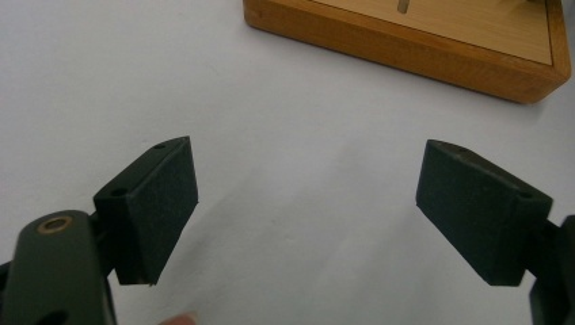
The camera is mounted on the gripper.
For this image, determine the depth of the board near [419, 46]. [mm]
Roughly 150 millimeters
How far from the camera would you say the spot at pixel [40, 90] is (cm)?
Roughly 14.5 centimeters
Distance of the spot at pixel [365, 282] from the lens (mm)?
Roughly 115 millimeters
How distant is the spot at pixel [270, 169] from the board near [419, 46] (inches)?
Roughly 3.9 inches
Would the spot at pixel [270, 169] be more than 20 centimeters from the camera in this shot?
No
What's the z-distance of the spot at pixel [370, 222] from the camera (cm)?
Roughly 12.6 centimeters
